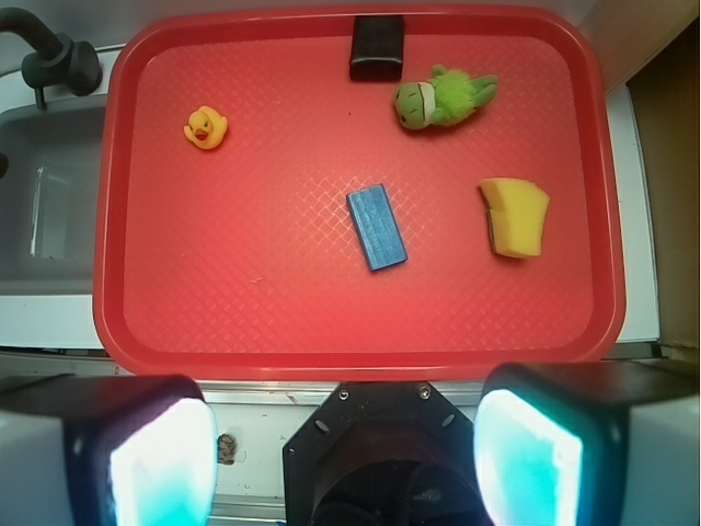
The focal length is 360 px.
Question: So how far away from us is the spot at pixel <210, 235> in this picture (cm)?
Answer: The camera is 29.1 cm from the spot at pixel <210, 235>.

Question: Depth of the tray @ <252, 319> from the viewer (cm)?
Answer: About 28.5 cm from the camera.

